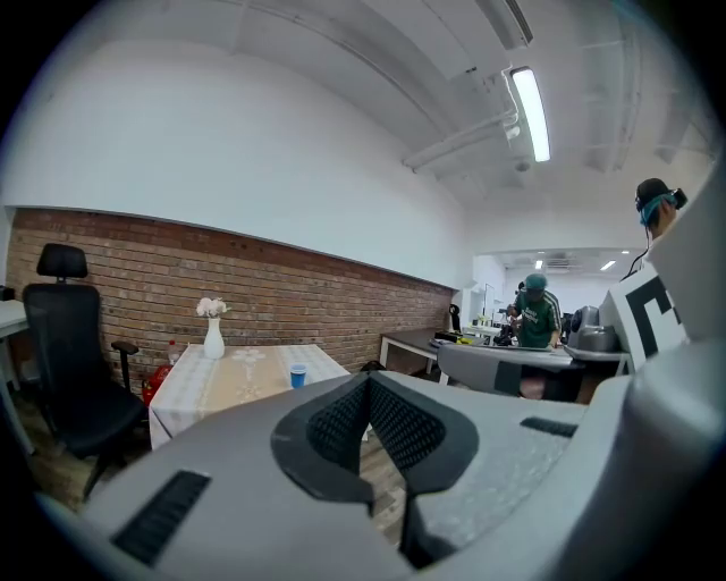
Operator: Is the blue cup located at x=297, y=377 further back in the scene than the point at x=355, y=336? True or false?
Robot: false
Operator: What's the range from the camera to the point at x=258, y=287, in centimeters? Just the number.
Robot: 108.5
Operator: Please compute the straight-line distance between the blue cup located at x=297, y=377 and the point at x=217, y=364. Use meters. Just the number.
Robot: 0.425
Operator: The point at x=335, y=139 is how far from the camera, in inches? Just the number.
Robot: 47.4
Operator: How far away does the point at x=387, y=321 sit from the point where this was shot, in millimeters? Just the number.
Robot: 1885
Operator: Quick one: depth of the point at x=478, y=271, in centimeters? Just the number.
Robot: 294.5
